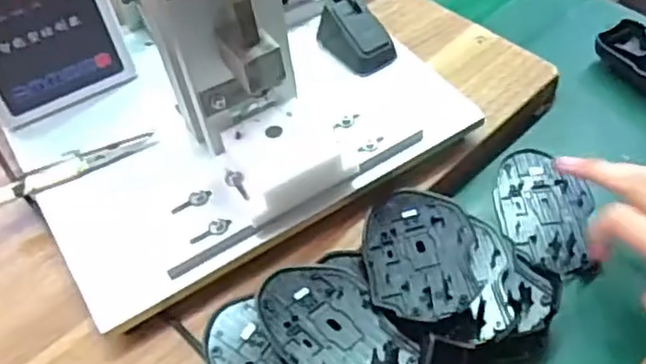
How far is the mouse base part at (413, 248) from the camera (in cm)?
45.3
